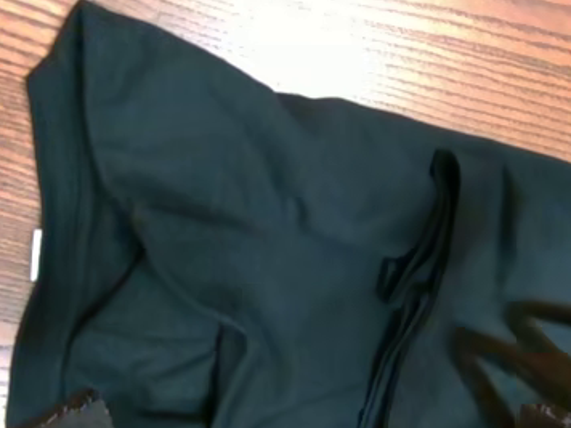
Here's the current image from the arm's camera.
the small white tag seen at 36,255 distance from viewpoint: 11 inches
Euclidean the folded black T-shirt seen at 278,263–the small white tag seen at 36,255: 5 inches
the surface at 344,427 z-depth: 13 inches
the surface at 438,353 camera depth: 14 inches
